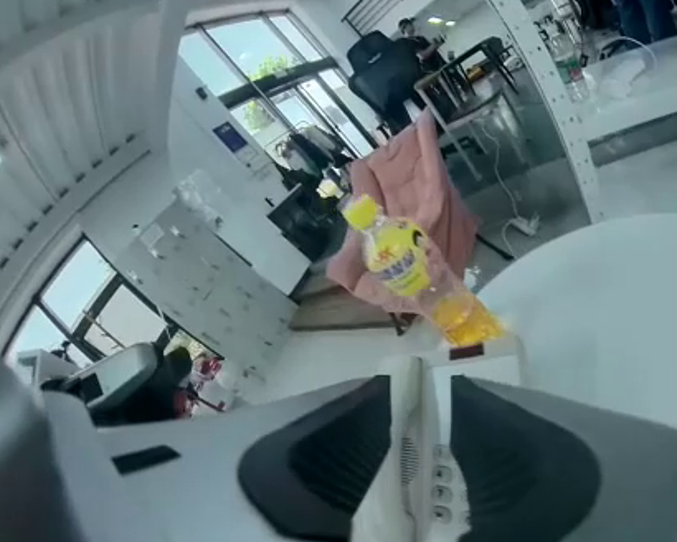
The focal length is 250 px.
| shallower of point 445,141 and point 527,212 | Point 527,212. |
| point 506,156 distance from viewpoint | 1.22 m. |
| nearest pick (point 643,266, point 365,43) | Point 643,266. |
